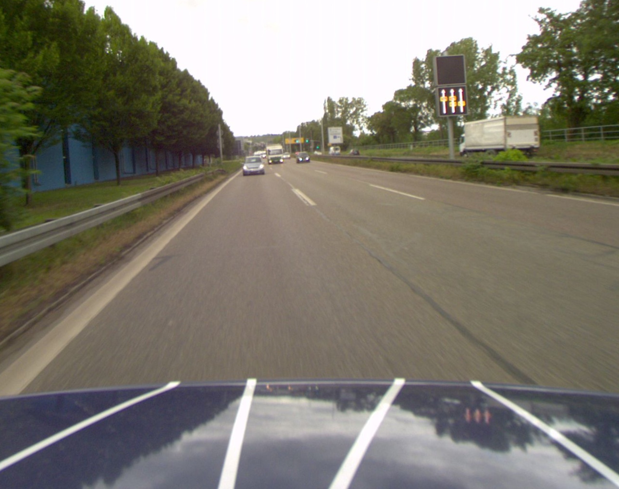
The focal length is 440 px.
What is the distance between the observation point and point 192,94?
133 ft

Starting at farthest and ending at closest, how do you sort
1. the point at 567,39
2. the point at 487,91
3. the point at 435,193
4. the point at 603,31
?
the point at 487,91, the point at 567,39, the point at 603,31, the point at 435,193

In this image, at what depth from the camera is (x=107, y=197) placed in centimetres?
2109

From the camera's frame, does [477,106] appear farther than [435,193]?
Yes

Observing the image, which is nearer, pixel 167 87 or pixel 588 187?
pixel 588 187

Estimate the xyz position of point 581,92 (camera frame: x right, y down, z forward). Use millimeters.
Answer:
(22445, -12995, 38353)

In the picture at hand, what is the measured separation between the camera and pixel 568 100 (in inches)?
1712

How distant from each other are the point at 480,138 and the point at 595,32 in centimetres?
1116

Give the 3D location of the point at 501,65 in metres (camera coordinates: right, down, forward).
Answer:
(25.05, -23.86, 58.62)

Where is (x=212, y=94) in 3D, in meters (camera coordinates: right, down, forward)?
(-15.87, -23.86, 65.67)

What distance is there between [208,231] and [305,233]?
2178mm

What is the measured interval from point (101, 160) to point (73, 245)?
38571 millimetres

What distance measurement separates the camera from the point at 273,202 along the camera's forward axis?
15634 millimetres

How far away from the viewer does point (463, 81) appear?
22.3 m

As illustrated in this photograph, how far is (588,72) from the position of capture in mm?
43212

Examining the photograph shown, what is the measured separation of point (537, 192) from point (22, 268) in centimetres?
1514

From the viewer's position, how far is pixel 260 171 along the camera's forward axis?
36593 mm

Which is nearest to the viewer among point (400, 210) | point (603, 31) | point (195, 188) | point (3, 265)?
point (3, 265)

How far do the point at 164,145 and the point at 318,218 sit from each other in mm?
34384

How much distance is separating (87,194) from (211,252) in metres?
19.6

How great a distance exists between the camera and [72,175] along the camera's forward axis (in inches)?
1322

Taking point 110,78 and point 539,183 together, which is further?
point 110,78

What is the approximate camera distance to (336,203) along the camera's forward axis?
14.8 m
